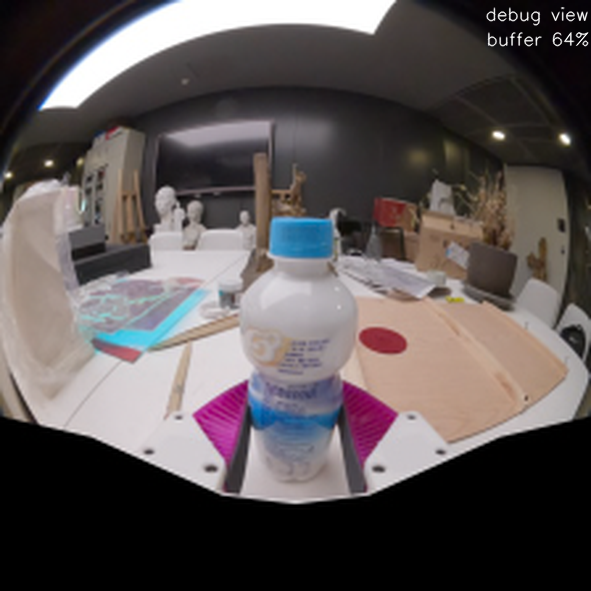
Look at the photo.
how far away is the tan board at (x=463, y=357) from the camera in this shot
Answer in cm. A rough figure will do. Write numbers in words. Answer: Thirty-two centimetres
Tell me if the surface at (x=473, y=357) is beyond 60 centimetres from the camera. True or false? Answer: False
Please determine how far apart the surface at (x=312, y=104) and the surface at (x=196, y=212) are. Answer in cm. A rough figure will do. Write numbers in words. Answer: One hundred ninety-two centimetres
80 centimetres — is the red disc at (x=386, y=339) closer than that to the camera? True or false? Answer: True
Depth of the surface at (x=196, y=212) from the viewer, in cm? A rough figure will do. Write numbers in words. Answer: Two hundred thirty centimetres
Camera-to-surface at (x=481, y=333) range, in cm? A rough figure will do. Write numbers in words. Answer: Forty centimetres
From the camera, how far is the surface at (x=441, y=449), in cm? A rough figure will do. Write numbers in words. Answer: Six centimetres
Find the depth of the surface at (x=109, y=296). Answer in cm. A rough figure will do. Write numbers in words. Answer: Forty-three centimetres
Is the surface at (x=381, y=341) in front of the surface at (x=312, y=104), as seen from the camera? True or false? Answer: True
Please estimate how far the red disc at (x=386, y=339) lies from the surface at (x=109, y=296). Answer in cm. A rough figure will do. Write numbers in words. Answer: Sixty-three centimetres
